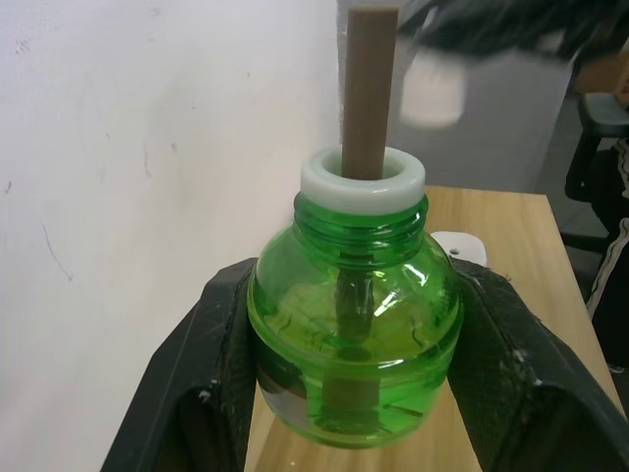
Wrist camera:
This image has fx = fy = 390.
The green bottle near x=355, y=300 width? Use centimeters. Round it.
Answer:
~4 centimeters.
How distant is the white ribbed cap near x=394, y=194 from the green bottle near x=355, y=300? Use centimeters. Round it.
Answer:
~2 centimeters.
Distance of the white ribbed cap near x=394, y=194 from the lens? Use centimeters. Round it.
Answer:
~6 centimeters.
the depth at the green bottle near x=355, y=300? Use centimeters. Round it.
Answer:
~7 centimeters.
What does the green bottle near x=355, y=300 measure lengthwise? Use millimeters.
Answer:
~58 millimeters.
